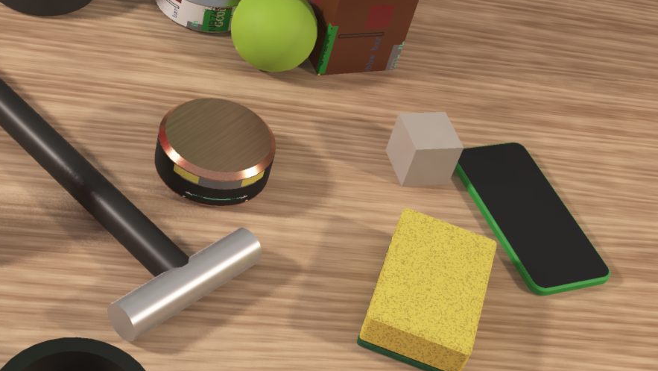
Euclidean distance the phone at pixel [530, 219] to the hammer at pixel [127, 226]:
30.9 cm
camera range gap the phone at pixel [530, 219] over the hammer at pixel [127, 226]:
11.7 cm
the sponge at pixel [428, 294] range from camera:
72.9 cm
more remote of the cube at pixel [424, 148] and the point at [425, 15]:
the point at [425, 15]
